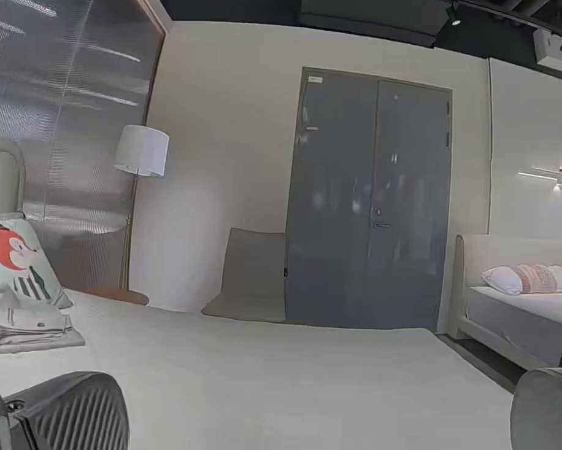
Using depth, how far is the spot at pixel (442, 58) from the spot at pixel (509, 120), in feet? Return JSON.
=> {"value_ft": 3.0}
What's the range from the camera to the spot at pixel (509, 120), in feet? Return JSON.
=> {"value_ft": 9.4}
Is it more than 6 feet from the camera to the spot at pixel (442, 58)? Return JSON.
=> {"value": true}
